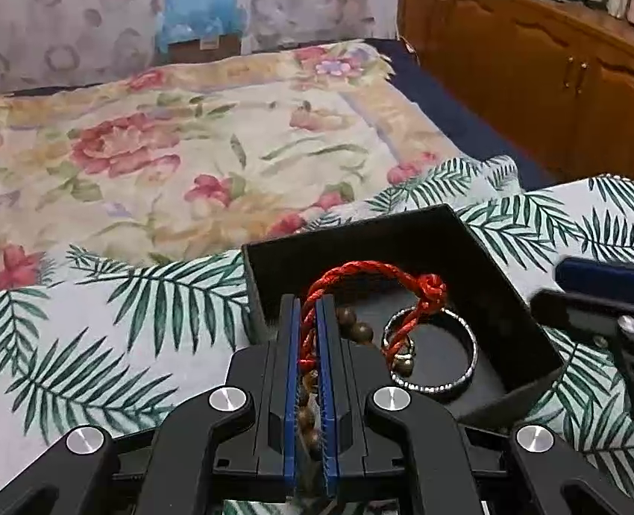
1. Ranking point (574, 366) and point (610, 27) by distance from the camera, which comes out farther?
Point (610, 27).
2. Determine the distance from point (326, 216) to point (208, 54).
Roughly 1240 millimeters.
3. In this picture, how far from the camera is point (326, 216)?
Roughly 751 millimeters.
4. Which one's further back, point (306, 223) or point (468, 124)?
Point (468, 124).
5. Given point (208, 54) and point (134, 128), return the one closer to the camera.
Point (134, 128).
